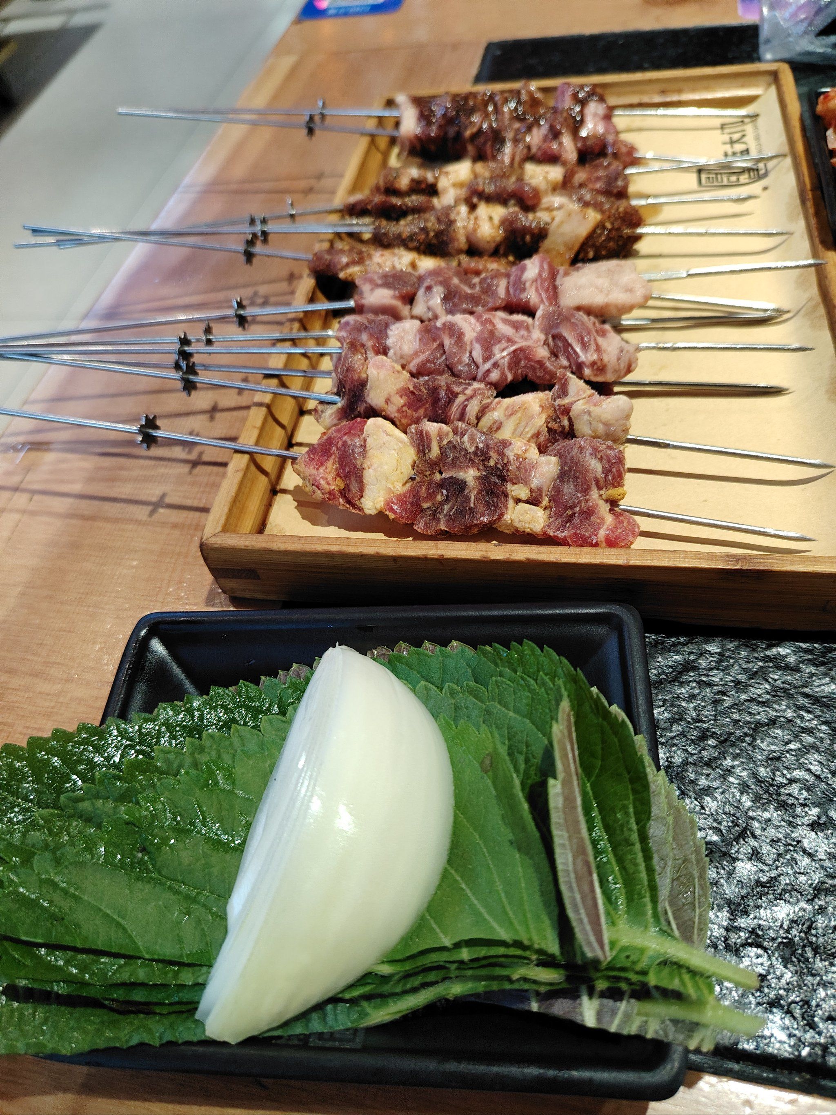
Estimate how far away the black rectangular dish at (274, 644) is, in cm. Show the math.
Endpoints: (70, 1061), (685, 1061)
True size ≈ 17.9 cm
Size in pixels = 685 − 70 = 615 px
Focal length ≈ 770 px
Distance from the camera = focal length × true size ÷ size in pixels = 770 × 17.9 ÷ 615 = 22.4 cm
